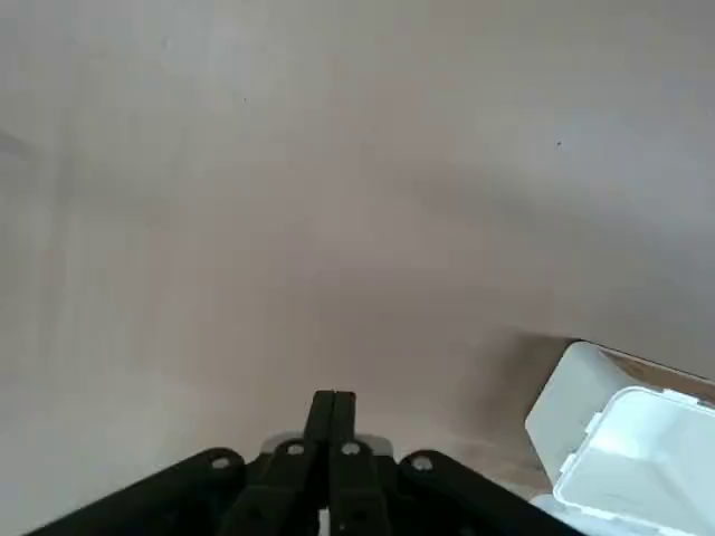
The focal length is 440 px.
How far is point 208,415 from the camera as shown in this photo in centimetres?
51.9

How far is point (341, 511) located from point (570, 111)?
43.1cm

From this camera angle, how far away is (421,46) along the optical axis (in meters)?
0.383

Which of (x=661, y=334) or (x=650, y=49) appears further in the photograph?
(x=661, y=334)

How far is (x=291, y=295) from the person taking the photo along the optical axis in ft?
1.528

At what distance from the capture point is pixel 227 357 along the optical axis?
491mm

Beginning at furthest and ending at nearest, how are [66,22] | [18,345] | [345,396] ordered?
1. [18,345]
2. [66,22]
3. [345,396]

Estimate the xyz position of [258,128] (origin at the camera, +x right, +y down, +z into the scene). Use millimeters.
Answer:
(-94, -136, 405)

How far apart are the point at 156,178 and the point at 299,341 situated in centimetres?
22.3

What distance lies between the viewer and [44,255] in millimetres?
445

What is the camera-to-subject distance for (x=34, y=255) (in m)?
0.444

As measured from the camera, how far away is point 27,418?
1.692ft

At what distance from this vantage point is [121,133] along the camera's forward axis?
0.404 metres

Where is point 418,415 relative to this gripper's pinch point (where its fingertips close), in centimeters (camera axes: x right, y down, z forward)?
(8.0, 12.1, 36.8)

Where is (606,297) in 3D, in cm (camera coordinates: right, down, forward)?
(27.1, 2.6, 47.3)

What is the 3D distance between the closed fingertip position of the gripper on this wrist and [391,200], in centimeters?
30.5

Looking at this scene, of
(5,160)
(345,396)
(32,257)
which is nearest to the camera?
(345,396)

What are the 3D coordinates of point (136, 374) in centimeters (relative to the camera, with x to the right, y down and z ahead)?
(-25.7, 11.6, 49.8)

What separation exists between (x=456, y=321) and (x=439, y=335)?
2.5 centimetres

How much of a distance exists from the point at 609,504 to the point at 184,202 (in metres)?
0.540

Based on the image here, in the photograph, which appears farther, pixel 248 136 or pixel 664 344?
pixel 664 344

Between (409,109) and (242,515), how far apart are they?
38.5 cm

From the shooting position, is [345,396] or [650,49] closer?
[345,396]

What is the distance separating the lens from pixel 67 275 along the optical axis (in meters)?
0.453

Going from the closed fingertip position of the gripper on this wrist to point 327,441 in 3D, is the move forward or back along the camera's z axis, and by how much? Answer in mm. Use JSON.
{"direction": "back", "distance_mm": 38}

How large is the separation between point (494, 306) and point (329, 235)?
197mm

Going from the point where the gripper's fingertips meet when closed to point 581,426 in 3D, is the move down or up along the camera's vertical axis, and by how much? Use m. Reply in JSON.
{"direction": "down", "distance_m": 0.097}
